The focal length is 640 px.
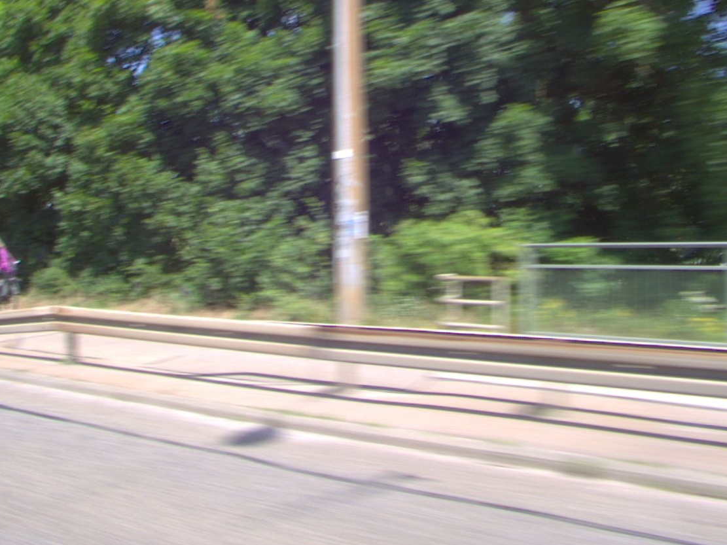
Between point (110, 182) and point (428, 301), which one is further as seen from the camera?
point (110, 182)

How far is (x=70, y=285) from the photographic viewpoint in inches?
575

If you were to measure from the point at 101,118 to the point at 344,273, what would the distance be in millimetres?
7584

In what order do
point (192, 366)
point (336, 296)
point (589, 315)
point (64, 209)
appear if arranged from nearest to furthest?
1. point (192, 366)
2. point (589, 315)
3. point (336, 296)
4. point (64, 209)

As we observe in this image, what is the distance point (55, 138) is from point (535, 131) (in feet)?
35.2

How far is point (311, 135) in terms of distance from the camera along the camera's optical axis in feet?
41.5

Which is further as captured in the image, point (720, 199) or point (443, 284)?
point (443, 284)

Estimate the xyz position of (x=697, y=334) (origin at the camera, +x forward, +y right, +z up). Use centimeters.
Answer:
(796, 401, -72)

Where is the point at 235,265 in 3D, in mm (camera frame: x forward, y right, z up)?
(11891, -2405, 136)

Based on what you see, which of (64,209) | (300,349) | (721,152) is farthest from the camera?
(64,209)

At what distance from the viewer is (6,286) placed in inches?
509

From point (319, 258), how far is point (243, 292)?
1.58 m

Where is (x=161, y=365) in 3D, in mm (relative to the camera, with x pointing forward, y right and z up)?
(8063, -2557, -1131)

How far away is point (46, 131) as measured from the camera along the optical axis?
14430mm

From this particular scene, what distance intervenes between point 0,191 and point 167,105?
4.82 metres

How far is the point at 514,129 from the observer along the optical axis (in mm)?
10621

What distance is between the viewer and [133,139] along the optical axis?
43.7 ft

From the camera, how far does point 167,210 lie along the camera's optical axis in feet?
43.2

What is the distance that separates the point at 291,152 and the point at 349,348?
7363 mm

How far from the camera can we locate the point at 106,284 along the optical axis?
546 inches

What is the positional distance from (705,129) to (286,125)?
722cm

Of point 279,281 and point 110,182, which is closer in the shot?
point 279,281

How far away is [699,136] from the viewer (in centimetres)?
984
